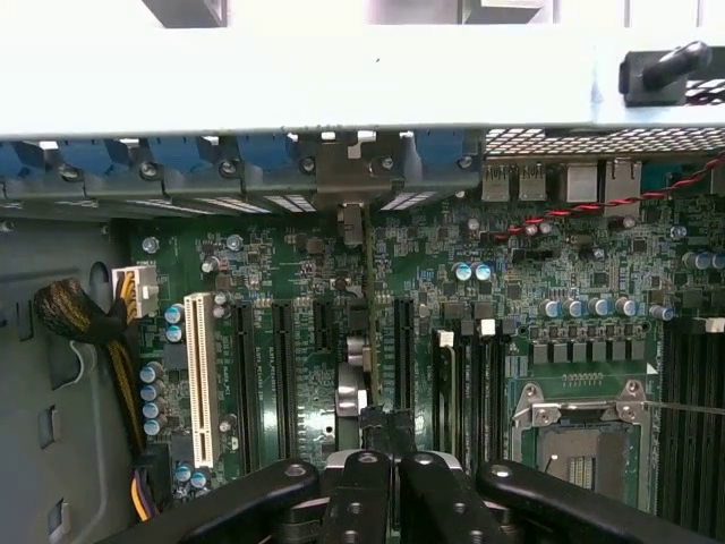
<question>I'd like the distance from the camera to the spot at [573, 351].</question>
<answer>about 9.0in</answer>
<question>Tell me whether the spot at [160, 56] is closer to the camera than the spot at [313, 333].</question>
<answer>yes</answer>
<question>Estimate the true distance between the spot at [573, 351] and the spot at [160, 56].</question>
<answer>about 8.8in</answer>
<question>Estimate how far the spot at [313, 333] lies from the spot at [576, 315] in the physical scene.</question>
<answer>about 5.3in</answer>
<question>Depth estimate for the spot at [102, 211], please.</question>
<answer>about 6.4in</answer>
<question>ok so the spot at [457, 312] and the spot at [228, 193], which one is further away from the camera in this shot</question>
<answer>the spot at [457, 312]</answer>
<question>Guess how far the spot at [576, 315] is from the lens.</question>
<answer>about 8.9in</answer>
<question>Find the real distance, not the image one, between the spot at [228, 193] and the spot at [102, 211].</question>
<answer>about 3.0in</answer>
